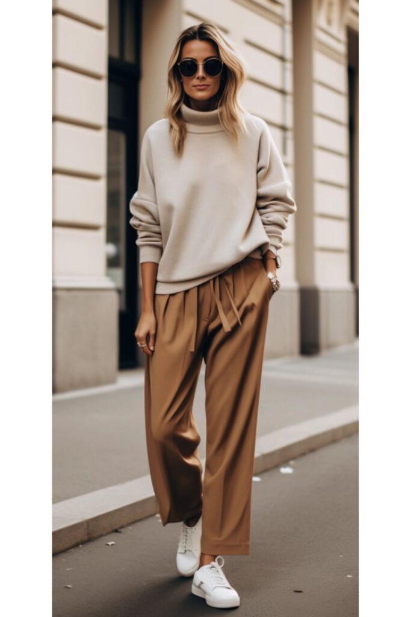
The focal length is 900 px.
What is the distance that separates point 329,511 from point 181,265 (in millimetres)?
2061

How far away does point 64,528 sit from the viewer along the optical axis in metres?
3.89

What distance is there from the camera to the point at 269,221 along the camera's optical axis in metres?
3.15

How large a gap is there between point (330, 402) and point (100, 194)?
9.68 ft

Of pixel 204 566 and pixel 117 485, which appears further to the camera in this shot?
pixel 117 485

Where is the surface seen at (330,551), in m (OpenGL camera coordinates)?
(0.55, -1.06, -3.92)

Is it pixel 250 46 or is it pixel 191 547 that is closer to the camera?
pixel 191 547

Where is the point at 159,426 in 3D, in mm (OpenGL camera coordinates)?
(-162, -415, -3162)

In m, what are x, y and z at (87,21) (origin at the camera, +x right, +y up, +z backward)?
(-1.12, 2.71, -8.48)

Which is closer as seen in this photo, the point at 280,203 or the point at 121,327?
the point at 280,203

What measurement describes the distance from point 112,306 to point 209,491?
558cm

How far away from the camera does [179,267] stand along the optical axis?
314 centimetres

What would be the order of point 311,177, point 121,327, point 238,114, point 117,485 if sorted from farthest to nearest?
point 311,177, point 121,327, point 117,485, point 238,114

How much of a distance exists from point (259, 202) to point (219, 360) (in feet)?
1.89

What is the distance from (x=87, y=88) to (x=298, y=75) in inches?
202

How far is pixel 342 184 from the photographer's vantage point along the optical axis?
1343 cm

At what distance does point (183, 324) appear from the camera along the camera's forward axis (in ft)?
10.4

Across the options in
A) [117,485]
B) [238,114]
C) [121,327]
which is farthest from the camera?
[121,327]

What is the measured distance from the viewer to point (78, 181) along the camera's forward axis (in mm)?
8383

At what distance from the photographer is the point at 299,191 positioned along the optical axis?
505 inches

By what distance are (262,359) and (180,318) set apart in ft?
1.07

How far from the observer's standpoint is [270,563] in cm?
375

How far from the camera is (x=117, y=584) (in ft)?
11.5
